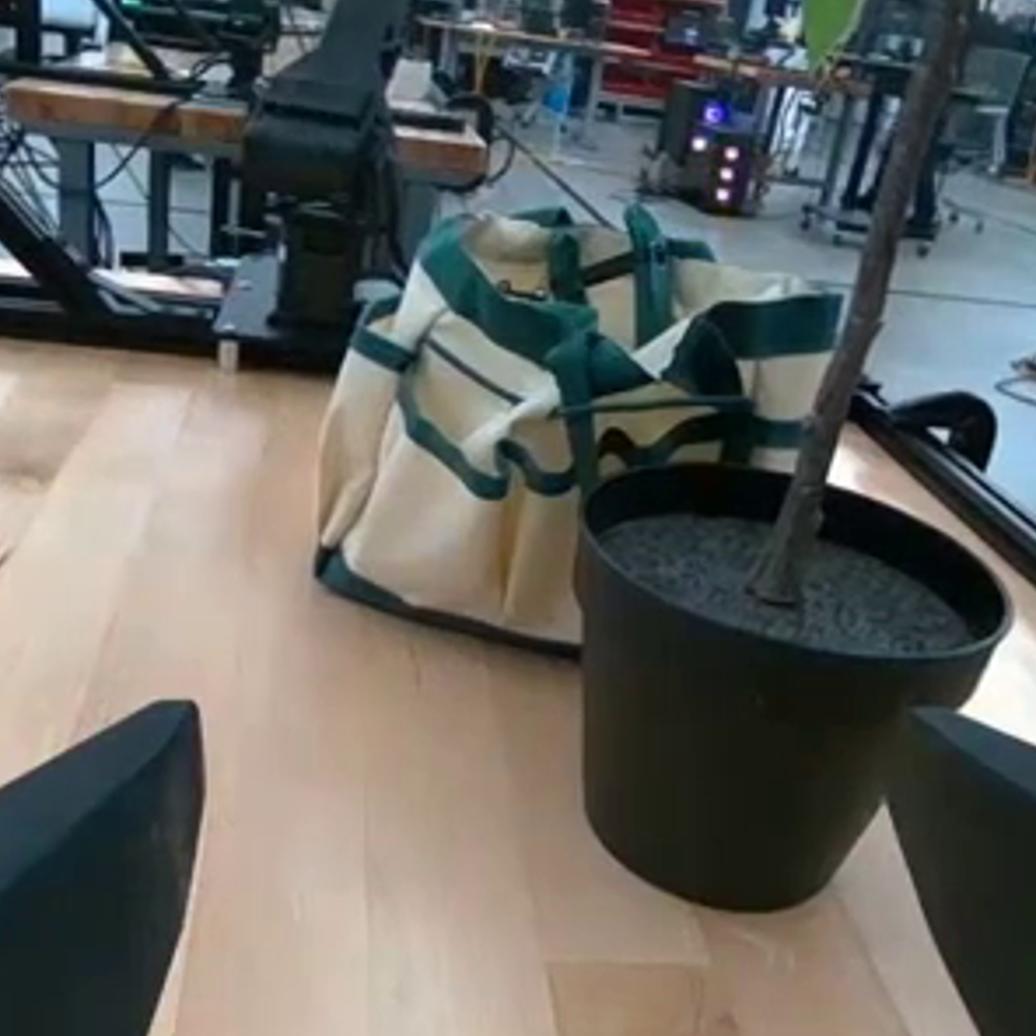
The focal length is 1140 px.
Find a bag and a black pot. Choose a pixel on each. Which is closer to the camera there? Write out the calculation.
Bag: at (579, 355), depth ~ 35.1 cm
Black pot: at (743, 726), depth ~ 28.6 cm
Comparison: 28.6 < 35.1
Closer to the camera: black pot
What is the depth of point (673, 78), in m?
4.761
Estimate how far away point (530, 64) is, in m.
4.585
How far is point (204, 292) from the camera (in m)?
0.761
